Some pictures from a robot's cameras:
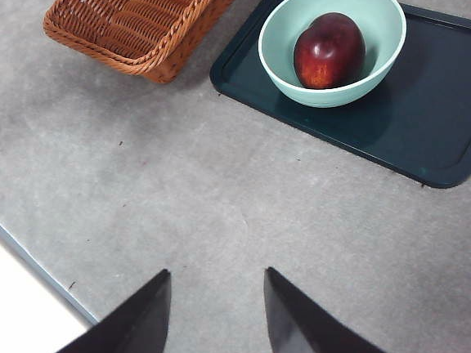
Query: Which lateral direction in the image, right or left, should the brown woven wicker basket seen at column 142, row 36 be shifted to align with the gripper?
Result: right
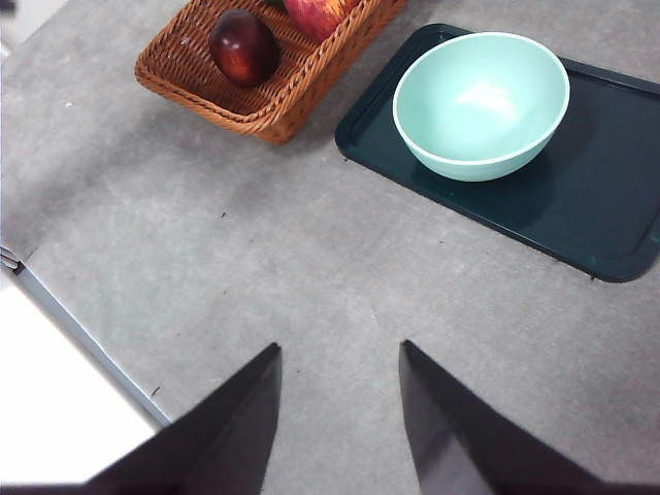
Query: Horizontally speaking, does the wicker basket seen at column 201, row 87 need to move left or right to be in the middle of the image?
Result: right
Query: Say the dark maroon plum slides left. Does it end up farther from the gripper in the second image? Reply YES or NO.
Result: YES
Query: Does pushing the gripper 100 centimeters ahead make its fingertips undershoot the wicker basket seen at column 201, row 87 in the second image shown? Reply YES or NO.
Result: NO
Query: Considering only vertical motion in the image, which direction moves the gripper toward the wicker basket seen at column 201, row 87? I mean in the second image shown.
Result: up
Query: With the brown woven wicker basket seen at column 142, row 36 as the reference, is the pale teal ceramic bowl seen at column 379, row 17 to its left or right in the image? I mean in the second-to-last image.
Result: right
